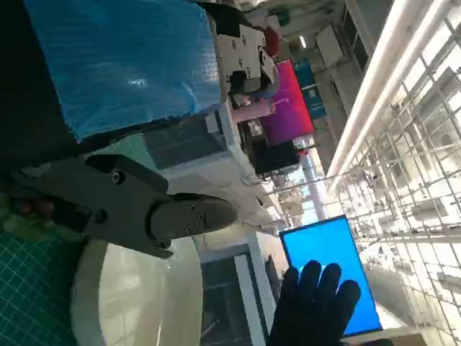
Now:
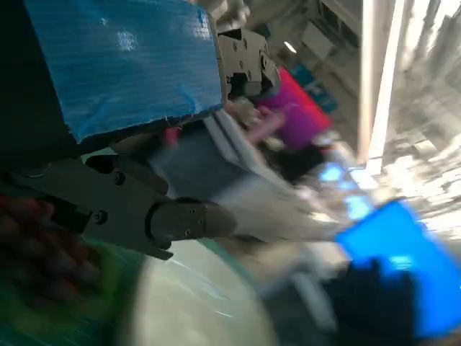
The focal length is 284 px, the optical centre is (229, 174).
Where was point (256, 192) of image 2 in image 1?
[224, 170]
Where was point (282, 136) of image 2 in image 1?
[266, 127]
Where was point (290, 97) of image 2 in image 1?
[287, 93]
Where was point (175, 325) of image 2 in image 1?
[125, 264]
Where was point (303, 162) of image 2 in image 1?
[277, 157]
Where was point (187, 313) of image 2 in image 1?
[138, 258]
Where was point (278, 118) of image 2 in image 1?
[268, 108]
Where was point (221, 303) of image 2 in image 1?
[169, 258]
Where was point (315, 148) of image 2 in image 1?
[293, 148]
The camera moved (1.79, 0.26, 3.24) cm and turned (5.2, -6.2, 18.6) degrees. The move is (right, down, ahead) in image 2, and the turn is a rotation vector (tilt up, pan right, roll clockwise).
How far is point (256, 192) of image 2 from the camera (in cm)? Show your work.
Match in image 1: (224, 170)
Lens distortion: small
Without the rotation = (224, 170) rotated by (-5.2, 6.2, -18.6) degrees = (257, 192)
Parallax in x = 257 - 256 = 1 px, too small to triangulate
Estimated depth ≈ 201.8 cm
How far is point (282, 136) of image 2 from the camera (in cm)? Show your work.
Match in image 1: (266, 127)
Lens distortion: small
Without the rotation = (266, 127) rotated by (-5.2, 6.2, -18.6) degrees = (284, 138)
Parallax in x = 284 - 282 = 2 px, too small to triangulate
Estimated depth ≈ 200.8 cm
